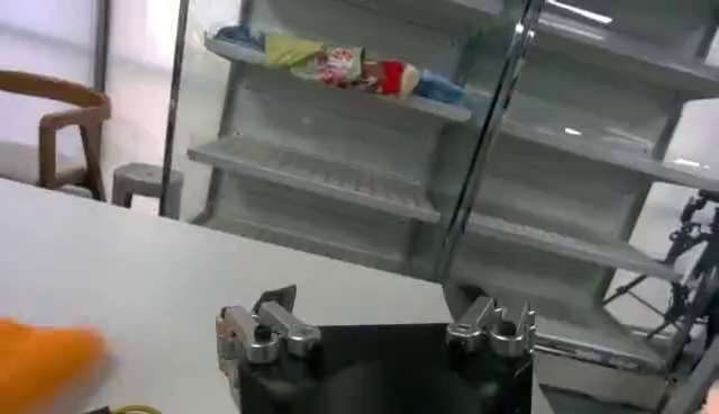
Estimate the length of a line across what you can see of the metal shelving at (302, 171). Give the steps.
True size: about 87.9 cm
Opposite edges: (202, 145), (431, 205)
Size in the image = sqrt((431 - 202)^2 + (205 - 145)^2) = 237 px
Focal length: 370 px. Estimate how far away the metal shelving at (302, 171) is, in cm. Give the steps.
Distance = focal length * true size / size in the image = 370 * 87.9 / 237 = 137.2 cm
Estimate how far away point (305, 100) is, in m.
1.555
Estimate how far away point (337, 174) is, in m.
1.433
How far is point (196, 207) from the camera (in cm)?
150.5
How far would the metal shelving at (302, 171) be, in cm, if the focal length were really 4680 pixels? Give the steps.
Distance = focal length * true size / size in the image = 4680 * 87.9 / 237 = 1735.7 cm
